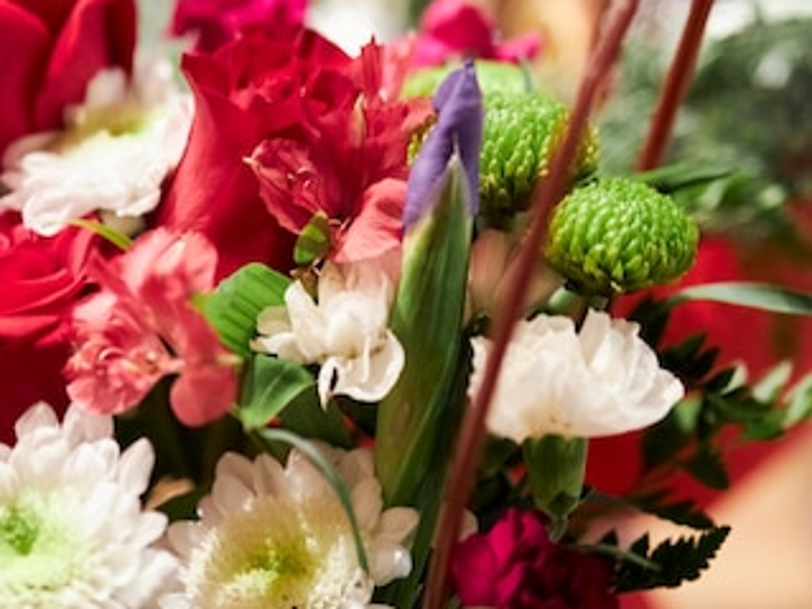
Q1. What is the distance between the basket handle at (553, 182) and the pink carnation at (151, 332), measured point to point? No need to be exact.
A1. 9 centimeters

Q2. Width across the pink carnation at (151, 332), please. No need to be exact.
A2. 3 centimeters

